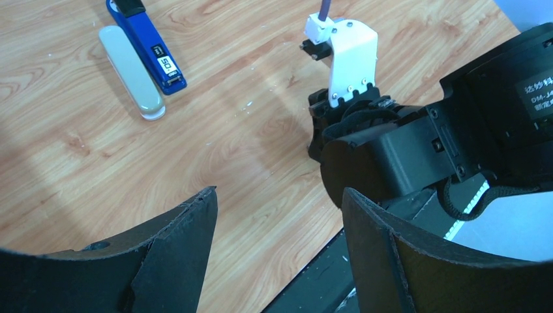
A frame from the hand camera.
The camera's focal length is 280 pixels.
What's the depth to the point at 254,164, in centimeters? That's 37.1cm.
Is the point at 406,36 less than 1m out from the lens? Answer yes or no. Yes
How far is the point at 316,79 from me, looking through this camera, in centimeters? About 42.6cm.
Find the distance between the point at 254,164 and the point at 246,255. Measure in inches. They're about 4.5in apart.
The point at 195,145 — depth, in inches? 14.0in.
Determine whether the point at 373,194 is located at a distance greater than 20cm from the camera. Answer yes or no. No
